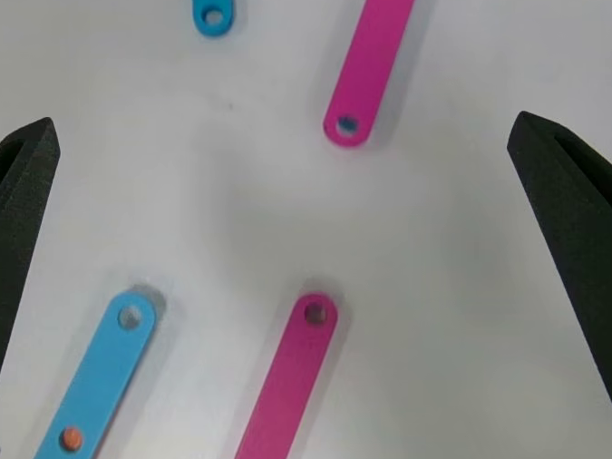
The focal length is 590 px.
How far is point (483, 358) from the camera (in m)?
0.228
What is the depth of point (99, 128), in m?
0.264
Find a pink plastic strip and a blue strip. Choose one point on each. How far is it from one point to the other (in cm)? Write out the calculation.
Pink plastic strip: at (368, 63), depth ≈ 24.7 cm
Blue strip: at (114, 351), depth ≈ 22.8 cm
Gap in the image plane ≈ 15.4 cm
Depth gap = 24.7 - 22.8 = 1.9 cm
Distance = √(gap in the image plane² + depth gap²) = √(15.4² + 1.9²) = 15.5 cm
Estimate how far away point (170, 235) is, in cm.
25.0
